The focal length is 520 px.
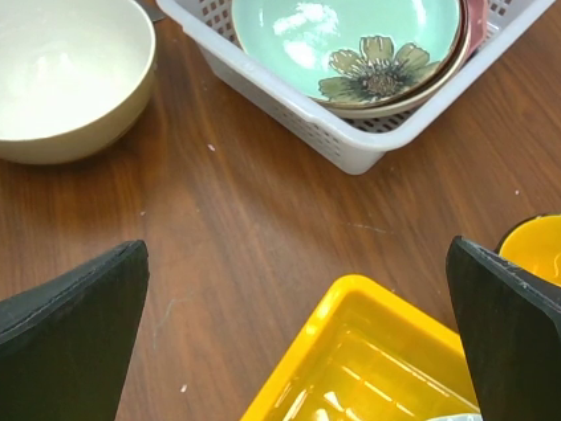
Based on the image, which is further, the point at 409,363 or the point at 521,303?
the point at 409,363

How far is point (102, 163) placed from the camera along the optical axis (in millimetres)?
473

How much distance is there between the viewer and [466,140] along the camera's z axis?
0.493m

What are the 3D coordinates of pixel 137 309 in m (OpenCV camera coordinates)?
(-0.038, 0.026, 0.142)

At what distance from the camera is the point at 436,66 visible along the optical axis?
42.0 centimetres

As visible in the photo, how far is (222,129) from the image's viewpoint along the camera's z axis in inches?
19.47

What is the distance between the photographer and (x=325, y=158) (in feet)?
1.572

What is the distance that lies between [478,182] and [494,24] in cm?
21.4

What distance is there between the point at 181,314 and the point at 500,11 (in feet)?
1.522

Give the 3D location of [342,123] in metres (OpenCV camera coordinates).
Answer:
(0.044, -0.062, 0.368)

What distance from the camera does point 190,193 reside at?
0.459m

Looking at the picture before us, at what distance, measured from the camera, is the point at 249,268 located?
1.397 feet

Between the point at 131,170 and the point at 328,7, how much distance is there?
0.231 metres

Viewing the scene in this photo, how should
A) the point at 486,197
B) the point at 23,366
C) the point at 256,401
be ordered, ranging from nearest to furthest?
1. the point at 23,366
2. the point at 256,401
3. the point at 486,197

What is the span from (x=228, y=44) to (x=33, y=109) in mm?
196

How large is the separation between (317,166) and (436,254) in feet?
0.430

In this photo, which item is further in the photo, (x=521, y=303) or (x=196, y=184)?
(x=196, y=184)

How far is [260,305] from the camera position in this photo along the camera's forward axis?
0.410 metres

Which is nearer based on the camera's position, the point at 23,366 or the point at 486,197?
the point at 23,366

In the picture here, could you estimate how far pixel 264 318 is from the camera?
15.94 inches

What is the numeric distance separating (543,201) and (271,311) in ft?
0.866

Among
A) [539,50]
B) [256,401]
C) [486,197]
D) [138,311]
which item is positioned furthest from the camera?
[539,50]

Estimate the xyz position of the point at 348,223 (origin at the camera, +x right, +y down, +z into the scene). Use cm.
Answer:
(5.8, 1.1, 44.7)
